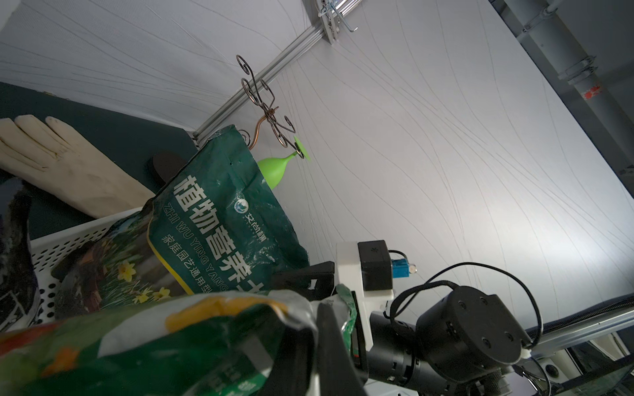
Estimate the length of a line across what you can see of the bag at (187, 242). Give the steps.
Physical span ≈ 31.0 cm
Opposite edges: (58, 318), (272, 193)
Span in the image = √((272 − 58)² + (318 − 193)²) = 248 px
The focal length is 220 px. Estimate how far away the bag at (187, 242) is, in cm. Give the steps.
Distance from the camera = focal length × physical span ÷ span in the image = 220 × 31.0 ÷ 248 = 27.5 cm
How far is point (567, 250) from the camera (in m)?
0.56
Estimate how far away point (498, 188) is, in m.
0.59
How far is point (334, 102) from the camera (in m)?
0.70
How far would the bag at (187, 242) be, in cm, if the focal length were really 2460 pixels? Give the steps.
Distance from the camera = focal length × physical span ÷ span in the image = 2460 × 31.0 ÷ 248 = 307.5 cm
